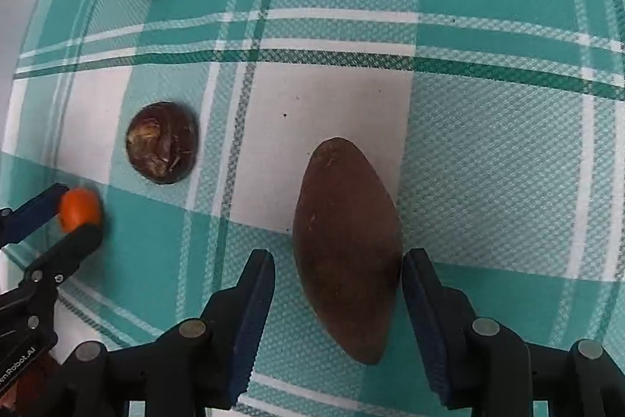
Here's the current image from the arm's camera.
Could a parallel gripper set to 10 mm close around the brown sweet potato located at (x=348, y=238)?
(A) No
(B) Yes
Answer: (A) No
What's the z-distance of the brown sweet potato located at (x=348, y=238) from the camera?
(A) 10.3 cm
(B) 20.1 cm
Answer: (A) 10.3 cm
